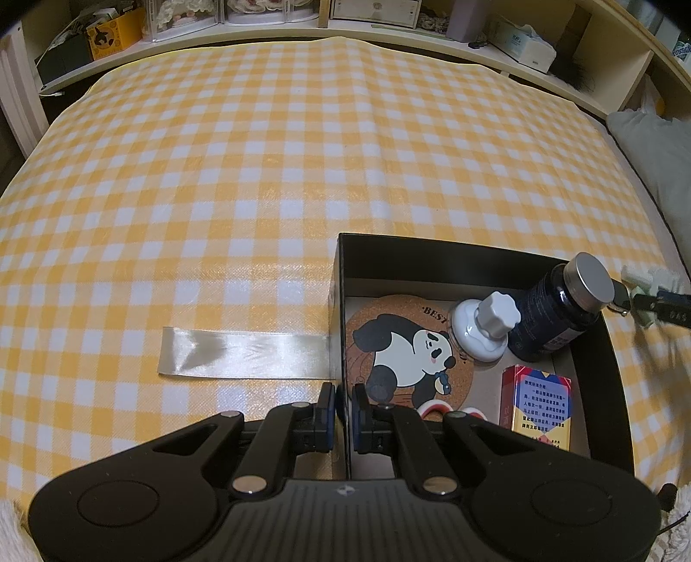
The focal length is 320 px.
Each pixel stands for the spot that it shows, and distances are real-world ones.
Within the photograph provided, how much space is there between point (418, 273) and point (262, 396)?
12.6 centimetres

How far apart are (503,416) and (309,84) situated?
0.41 meters

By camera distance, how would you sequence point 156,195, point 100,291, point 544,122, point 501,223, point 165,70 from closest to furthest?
1. point 100,291
2. point 156,195
3. point 501,223
4. point 165,70
5. point 544,122

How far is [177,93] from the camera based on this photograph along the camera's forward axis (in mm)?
299

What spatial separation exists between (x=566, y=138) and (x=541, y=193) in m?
0.21

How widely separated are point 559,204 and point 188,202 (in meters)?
0.40

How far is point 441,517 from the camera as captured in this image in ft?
0.16

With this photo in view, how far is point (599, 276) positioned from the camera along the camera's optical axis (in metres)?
0.16

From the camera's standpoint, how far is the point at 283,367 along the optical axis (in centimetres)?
20.4

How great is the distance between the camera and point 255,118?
0.29m

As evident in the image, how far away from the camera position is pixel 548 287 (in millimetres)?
183

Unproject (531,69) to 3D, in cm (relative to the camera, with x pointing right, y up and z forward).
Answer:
(40.1, 52.4, 45.3)

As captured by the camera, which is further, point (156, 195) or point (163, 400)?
point (156, 195)

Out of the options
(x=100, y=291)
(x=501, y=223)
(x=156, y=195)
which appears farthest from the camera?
(x=501, y=223)

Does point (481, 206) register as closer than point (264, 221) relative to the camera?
No

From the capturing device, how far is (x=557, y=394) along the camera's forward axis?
0.19 m

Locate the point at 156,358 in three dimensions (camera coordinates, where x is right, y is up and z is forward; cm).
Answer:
(-12.7, -3.0, 19.0)

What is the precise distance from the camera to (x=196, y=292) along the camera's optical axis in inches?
8.40

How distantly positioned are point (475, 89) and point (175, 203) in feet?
1.49

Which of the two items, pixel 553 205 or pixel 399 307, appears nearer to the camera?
pixel 399 307

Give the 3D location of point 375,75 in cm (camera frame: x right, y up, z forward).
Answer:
(4.2, 32.6, 35.2)

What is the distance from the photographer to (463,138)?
32.8cm

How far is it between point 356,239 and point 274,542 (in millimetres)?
154
